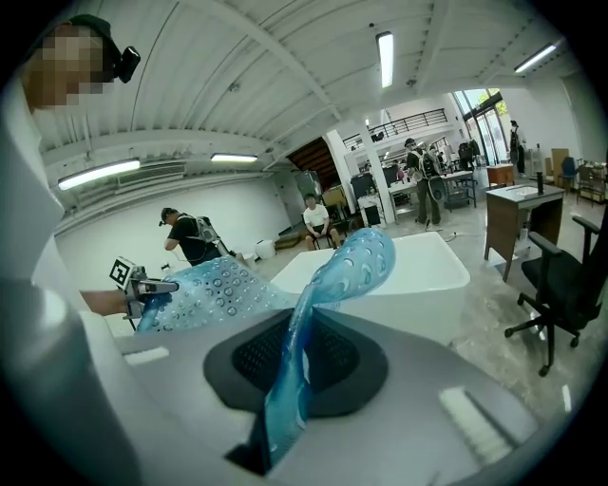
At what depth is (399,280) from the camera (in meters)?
0.724

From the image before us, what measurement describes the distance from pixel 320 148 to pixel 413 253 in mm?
4109

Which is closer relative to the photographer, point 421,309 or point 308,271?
point 421,309

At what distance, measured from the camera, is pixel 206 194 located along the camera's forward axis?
320.2 cm

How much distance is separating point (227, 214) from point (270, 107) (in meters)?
2.798

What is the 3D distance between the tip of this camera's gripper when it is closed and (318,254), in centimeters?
146.5

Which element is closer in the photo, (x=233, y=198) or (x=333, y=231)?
(x=333, y=231)

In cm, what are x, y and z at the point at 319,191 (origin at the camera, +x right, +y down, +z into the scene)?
(50.7, -143.1, 407.1)

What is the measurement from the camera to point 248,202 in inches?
169.29

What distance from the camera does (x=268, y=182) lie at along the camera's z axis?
5.123 metres

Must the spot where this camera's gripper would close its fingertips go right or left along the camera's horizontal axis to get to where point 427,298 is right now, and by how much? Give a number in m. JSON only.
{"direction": "right", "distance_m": 0.657}

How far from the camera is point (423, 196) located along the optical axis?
7.034 feet

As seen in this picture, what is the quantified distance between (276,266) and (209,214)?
84.93 inches

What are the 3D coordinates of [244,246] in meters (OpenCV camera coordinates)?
(-1.660, 0.183, 3.965)

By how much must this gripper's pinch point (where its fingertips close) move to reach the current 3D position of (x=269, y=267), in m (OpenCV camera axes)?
(-0.789, 0.605, 3.271)

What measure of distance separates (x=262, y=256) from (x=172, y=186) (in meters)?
2.816

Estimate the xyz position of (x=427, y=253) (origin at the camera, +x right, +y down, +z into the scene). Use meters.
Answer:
(0.863, 0.096, 0.801)

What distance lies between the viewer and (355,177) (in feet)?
11.036

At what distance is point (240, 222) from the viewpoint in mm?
3981

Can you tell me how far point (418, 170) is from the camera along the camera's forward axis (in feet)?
6.681

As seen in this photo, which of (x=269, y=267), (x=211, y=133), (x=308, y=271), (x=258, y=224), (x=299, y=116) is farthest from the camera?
(x=258, y=224)

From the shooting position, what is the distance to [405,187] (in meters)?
2.481

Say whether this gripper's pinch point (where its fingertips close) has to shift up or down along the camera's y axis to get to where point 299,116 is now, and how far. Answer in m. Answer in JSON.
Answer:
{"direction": "up", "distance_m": 2.549}

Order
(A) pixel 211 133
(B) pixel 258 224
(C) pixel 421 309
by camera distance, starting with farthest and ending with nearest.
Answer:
1. (B) pixel 258 224
2. (A) pixel 211 133
3. (C) pixel 421 309

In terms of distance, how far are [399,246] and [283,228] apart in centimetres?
465.1

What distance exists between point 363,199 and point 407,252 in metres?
2.175

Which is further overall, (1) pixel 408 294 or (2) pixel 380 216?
(2) pixel 380 216
